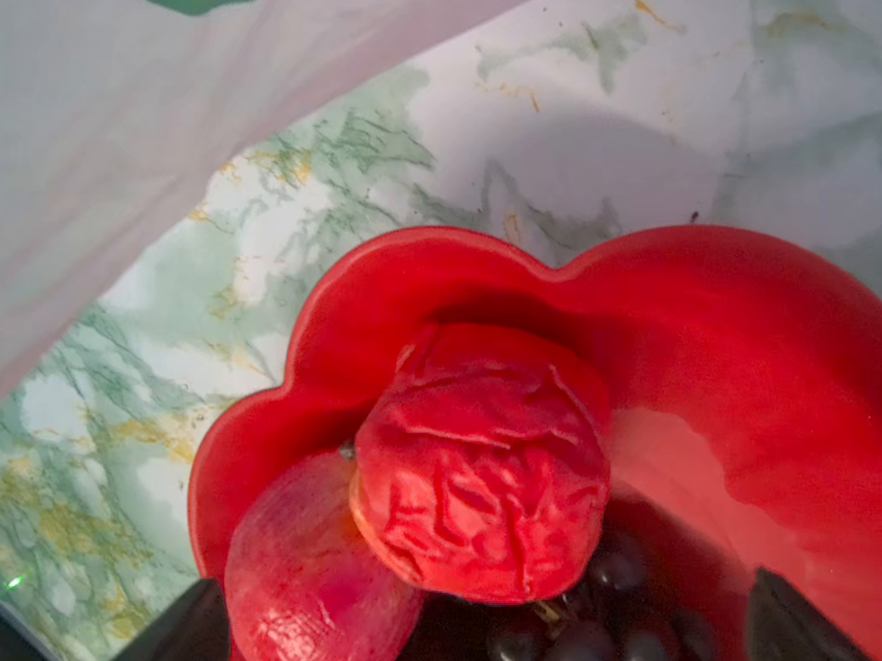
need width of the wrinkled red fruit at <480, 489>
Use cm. My estimate is 5.9 centimetres.
